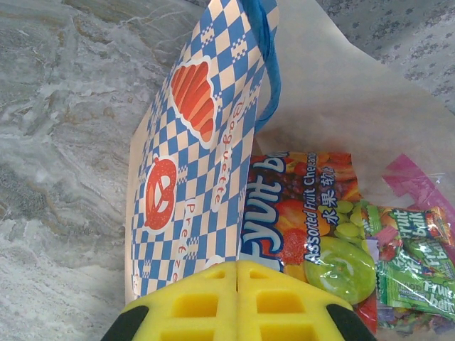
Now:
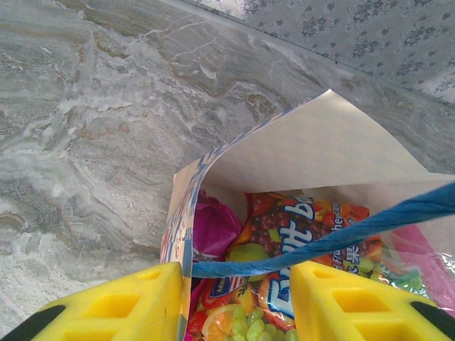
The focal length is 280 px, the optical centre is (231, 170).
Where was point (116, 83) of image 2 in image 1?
[99, 68]
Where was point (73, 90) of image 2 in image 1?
[54, 74]
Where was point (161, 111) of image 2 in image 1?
[146, 97]
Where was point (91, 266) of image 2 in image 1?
[80, 252]
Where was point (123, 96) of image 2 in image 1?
[106, 81]
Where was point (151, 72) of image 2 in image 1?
[134, 58]
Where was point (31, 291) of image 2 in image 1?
[17, 280]
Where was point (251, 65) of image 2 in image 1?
hidden
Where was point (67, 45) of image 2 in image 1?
[45, 29]
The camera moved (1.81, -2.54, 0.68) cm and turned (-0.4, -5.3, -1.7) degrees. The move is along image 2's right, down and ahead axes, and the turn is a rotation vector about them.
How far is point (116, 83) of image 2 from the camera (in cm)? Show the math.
Same point in image 1: (99, 68)
Lens distortion: small
Without the rotation = (99, 68) rotated by (0.4, 5.3, 1.7) degrees = (132, 66)
Disparity in y = 66 - 83 = -17 px
Pixels from centre = 66 - 170 = -104 px
Depth = (focal length * move down - pixels from centre * move ahead) / disparity = (280 * (-2.54) - (-104) * 0.68) / (-17) = (-711.2 - (-70.72)) / (-17) = -640.48 / (-17) = 37.7 cm
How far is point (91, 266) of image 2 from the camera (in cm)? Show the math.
Same point in image 1: (80, 252)
Lens distortion: small
Without the rotation = (80, 252) rotated by (0.4, 5.3, 1.7) degrees = (110, 242)
Disparity in y = 242 - 266 = -24 px
Pixels from centre = 242 - 170 = 72 px
Depth = (focal length * move down - pixels from centre * move ahead) / disparity = (280 * (-2.54) - 72 * 0.68) / (-24) = (-711.2 - 48.96) / (-24) = -760.16 / (-24) = 31.7 cm
